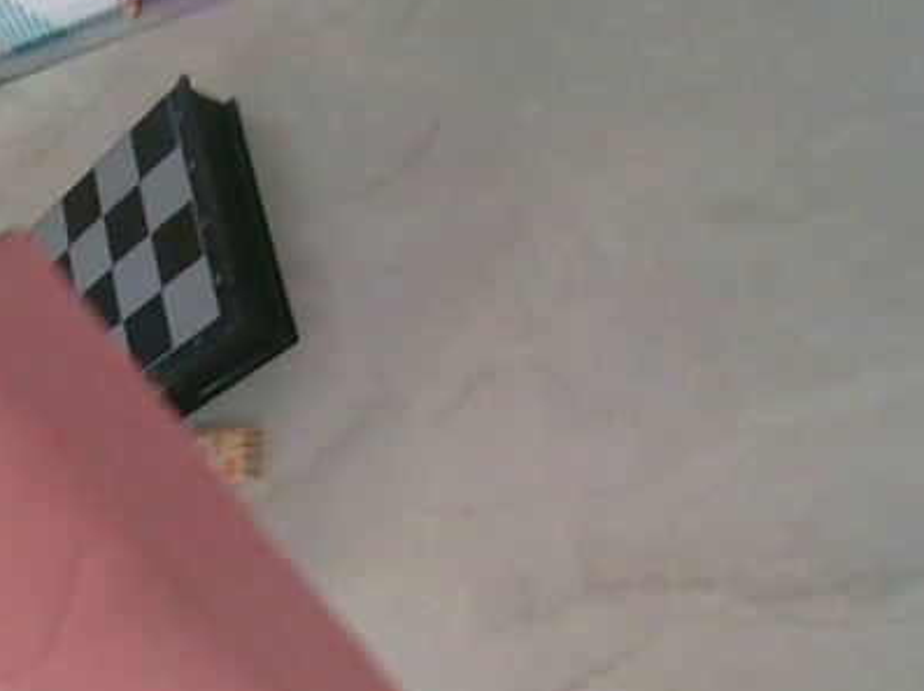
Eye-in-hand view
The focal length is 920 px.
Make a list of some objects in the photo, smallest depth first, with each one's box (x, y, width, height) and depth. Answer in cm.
1. small wooden block: [198, 426, 65, 56]; 52.7 cm
2. black checkered chess box: [35, 79, 261, 335]; 54.9 cm

